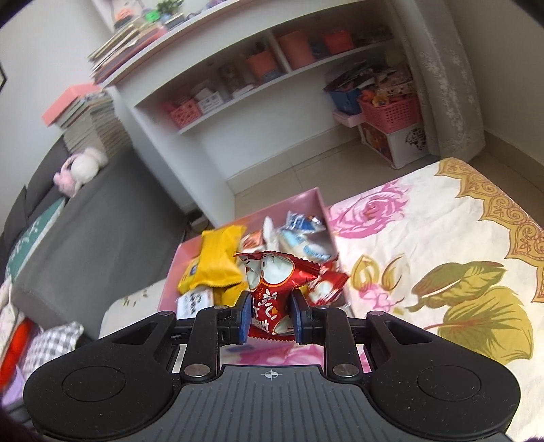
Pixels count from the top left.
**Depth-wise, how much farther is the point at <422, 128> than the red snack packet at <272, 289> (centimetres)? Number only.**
61.4

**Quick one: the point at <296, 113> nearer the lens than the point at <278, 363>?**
No.

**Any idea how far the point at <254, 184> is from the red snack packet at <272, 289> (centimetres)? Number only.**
114.3

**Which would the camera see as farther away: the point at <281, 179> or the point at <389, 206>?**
point at <281, 179>

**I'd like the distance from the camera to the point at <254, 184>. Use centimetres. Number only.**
123.4

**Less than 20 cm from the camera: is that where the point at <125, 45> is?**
No.

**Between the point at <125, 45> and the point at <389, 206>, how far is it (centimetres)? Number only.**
68.7

